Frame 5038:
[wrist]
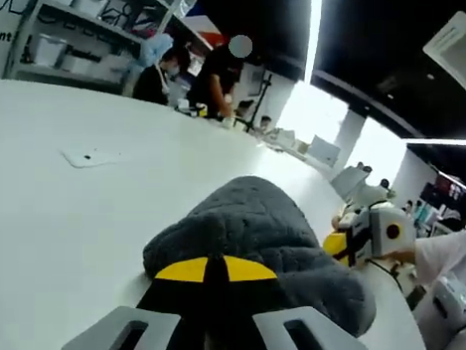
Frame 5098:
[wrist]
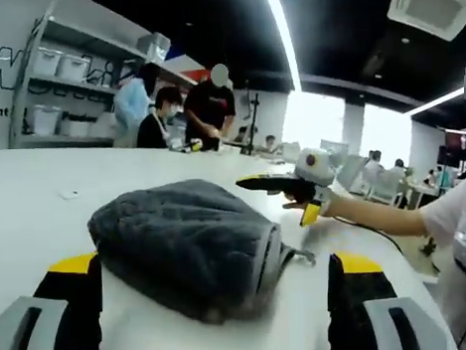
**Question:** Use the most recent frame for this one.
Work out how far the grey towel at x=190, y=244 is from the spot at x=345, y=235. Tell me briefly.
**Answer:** The distance is about 13.2 inches.

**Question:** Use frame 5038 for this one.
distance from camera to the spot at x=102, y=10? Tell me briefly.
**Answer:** 62.8 inches or so.

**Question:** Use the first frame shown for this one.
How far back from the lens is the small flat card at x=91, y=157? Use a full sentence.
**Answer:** The camera is 9.9 inches from the small flat card at x=91, y=157.

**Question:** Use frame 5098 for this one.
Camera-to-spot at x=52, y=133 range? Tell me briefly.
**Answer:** Its depth is about 59.4 inches.

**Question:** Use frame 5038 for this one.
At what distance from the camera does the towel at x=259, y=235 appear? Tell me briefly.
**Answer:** 5.5 inches.

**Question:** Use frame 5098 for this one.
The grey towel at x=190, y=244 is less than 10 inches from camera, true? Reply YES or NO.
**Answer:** YES

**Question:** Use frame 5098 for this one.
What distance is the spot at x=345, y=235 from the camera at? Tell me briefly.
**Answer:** It's 13.9 inches away.

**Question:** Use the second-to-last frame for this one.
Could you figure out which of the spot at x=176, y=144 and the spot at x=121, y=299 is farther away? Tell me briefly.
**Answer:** Farther: the spot at x=176, y=144

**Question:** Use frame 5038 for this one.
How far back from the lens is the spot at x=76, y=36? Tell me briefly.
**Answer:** About 59.5 inches from the camera.

